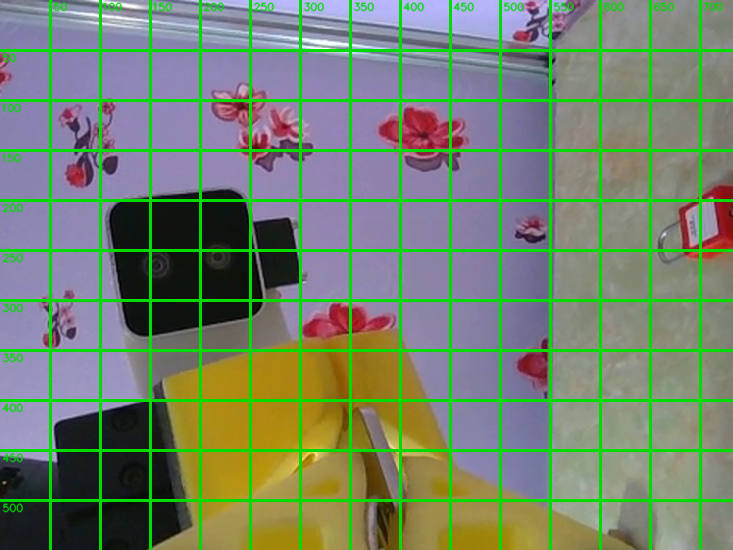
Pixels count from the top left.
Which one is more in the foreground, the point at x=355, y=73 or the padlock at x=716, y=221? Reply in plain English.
The padlock at x=716, y=221.
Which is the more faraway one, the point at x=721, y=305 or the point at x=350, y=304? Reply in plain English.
The point at x=350, y=304, I'd say.
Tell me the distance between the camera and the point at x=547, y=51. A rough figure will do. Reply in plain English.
Estimated at 81 centimetres.
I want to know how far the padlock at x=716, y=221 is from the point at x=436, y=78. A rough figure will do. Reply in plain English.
Straight line: 50 centimetres.
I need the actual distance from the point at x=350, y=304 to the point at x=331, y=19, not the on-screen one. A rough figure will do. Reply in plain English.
About 36 centimetres, straight-line.
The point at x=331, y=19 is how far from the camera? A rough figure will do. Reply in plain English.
About 78 centimetres from the camera.
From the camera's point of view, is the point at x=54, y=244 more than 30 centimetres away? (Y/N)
Y
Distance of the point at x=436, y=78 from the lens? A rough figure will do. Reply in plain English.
Somewhere near 82 centimetres.
